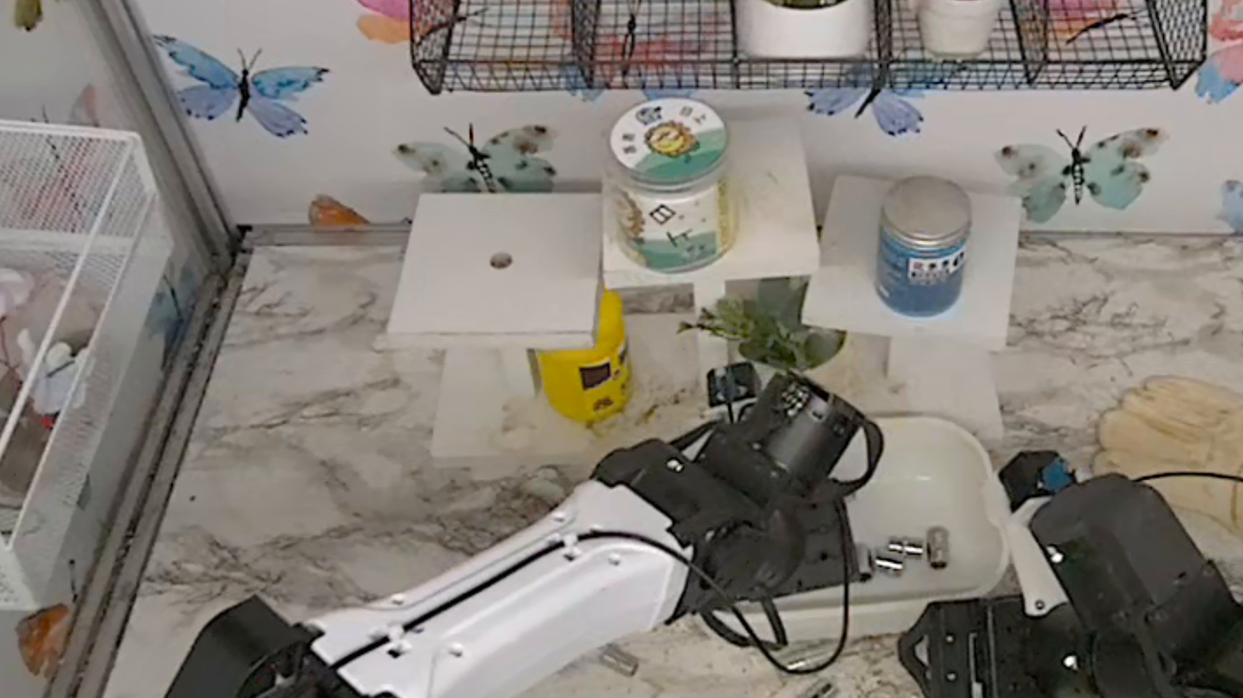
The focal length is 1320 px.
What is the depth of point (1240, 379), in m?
1.135
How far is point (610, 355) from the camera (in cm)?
102.7
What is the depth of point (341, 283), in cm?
121.0
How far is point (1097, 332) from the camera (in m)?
1.171
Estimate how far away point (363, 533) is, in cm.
103.6
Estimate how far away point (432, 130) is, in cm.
119.1
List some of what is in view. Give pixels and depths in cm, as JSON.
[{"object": "blue can", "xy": [920, 232], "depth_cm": 90.6}, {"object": "green lidded white jar", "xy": [669, 156], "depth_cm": 84.1}, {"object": "white tiered display stand", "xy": [482, 285], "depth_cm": 99.2}]
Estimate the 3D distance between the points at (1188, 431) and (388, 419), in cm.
66.5
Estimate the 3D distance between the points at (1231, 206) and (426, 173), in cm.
75.8
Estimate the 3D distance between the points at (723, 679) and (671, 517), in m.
0.372
